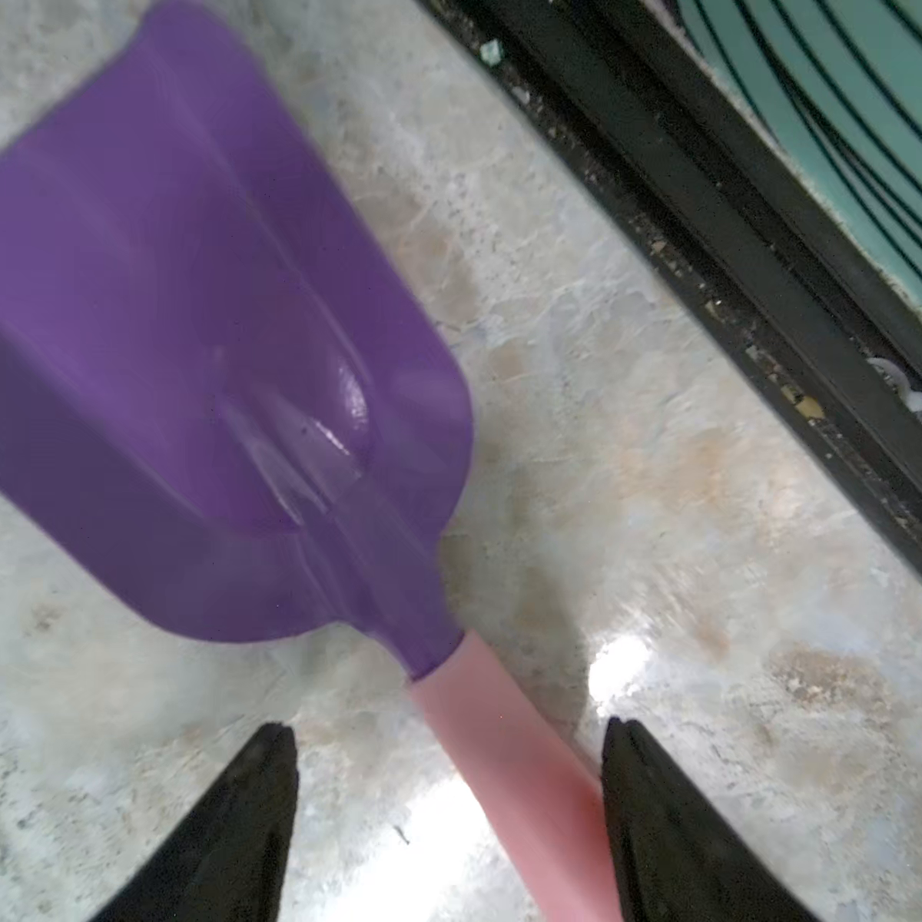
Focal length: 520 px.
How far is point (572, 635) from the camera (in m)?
0.11
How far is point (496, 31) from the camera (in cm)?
10.5
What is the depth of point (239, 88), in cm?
9.7
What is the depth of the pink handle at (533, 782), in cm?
9.3
